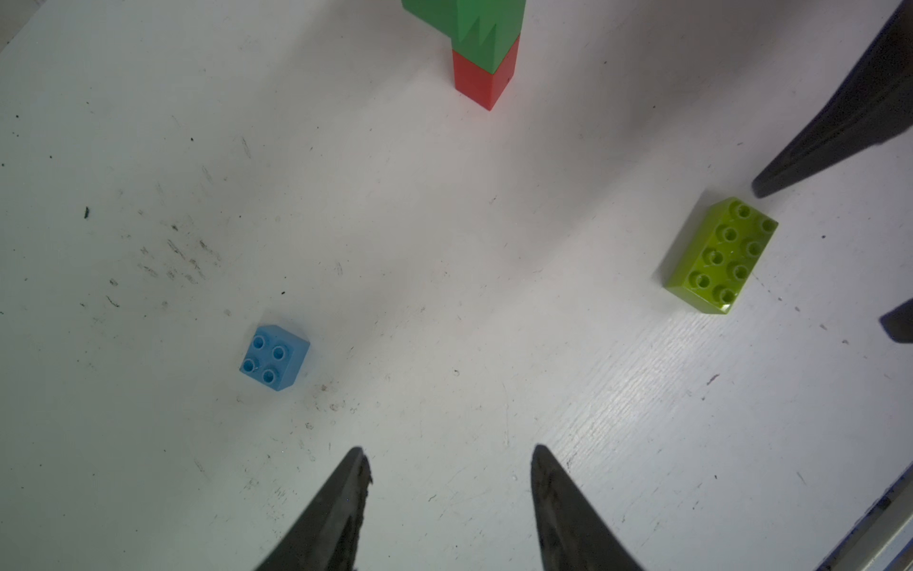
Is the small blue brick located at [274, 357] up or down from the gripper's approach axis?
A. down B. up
A
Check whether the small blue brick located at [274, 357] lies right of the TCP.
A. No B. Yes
A
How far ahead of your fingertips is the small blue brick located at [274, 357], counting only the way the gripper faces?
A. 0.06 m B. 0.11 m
B
